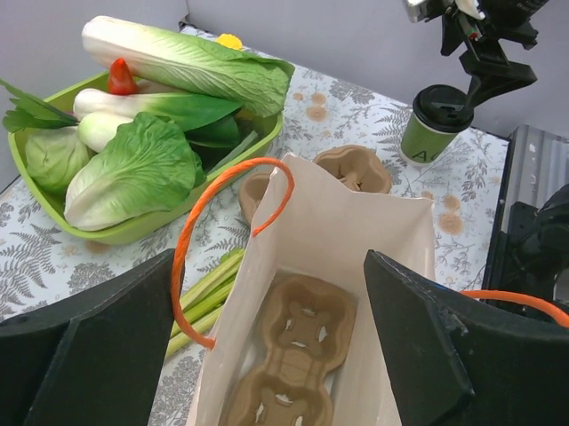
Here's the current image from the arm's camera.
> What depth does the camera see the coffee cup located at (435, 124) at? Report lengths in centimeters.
approximately 50.4 centimeters
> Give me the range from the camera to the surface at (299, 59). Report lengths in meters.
approximately 0.748 meters
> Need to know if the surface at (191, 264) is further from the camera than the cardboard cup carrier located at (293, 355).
yes
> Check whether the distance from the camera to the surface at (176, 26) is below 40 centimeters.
no
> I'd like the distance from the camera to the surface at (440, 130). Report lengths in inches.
approximately 19.9 inches
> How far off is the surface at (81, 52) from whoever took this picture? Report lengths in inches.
approximately 22.8 inches
